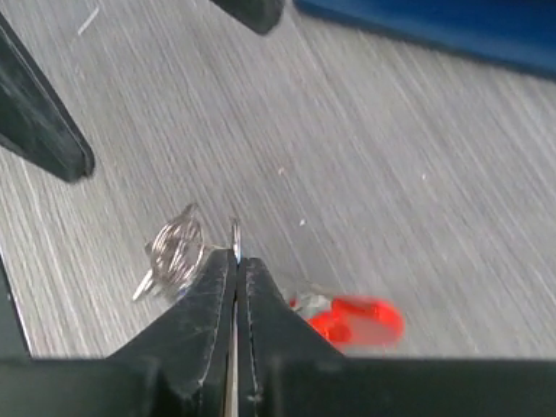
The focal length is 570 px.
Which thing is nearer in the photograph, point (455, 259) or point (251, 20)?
point (251, 20)

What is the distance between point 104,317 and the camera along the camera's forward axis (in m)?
0.316

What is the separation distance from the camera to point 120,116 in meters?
0.352

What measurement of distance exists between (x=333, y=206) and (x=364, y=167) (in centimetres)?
3.1

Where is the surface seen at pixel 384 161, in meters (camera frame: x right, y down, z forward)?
(0.063, -0.028, 0.345)

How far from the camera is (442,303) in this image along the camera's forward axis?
12.63 inches

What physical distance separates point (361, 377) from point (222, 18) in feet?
1.206

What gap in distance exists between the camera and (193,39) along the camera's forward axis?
36.8 centimetres

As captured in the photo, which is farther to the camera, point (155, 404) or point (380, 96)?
point (380, 96)

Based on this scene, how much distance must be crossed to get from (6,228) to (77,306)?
0.219ft

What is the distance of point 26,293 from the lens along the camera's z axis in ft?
1.049

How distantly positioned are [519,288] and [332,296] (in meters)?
0.104

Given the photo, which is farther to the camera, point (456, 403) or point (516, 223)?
point (516, 223)

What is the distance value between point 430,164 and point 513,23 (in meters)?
0.113

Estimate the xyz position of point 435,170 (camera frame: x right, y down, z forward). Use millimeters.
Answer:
(93, -23, 344)

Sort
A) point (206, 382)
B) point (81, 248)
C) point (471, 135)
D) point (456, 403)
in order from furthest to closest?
1. point (471, 135)
2. point (81, 248)
3. point (206, 382)
4. point (456, 403)

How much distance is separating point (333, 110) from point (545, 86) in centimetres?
13.3

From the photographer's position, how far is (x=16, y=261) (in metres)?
0.325

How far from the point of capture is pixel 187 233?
32.9cm

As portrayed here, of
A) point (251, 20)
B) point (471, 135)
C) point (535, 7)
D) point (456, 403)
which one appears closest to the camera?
point (456, 403)

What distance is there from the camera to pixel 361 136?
1.146 ft

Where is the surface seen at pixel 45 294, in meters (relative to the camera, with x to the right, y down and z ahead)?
(-0.134, 0.050, 0.320)

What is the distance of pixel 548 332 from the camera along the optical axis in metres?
0.317
